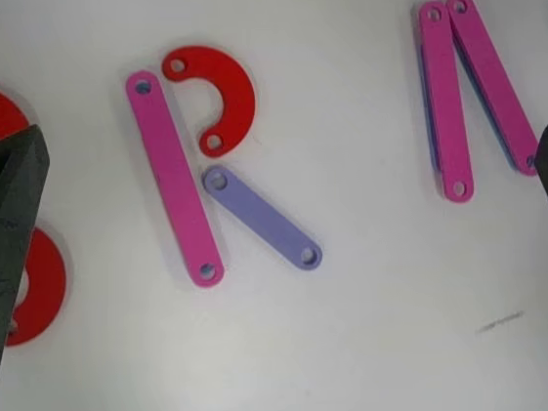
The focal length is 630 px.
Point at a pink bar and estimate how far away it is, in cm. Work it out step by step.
Location: (160, 137)
Edge pixels: (138, 72), (211, 285)
Size in the image = sqrt((211 - 138)^2 + (285 - 72)^2) = 225 px
Real size: about 13.3 cm
Distance from the camera = focal length * real size / size in the image = 630 * 13.3 / 225 = 37.2 cm
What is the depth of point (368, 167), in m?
0.402
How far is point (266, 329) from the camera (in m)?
0.383
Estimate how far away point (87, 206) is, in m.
0.366
